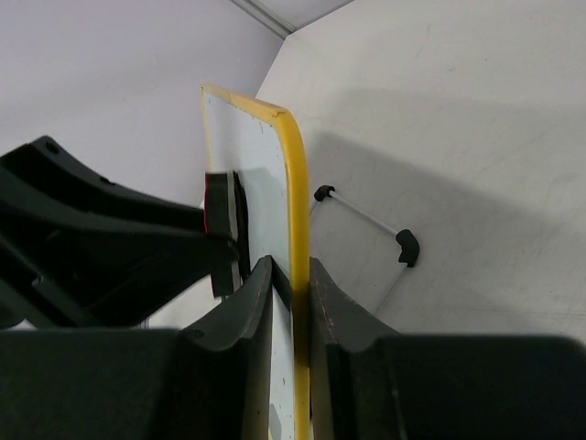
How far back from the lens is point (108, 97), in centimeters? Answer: 74.6 centimeters
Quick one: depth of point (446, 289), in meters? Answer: 0.206 meters
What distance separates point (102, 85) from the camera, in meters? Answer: 0.736 meters
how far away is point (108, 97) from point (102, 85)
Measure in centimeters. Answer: 2.5 centimeters
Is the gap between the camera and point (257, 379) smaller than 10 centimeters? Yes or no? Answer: yes
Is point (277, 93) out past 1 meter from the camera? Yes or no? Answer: no
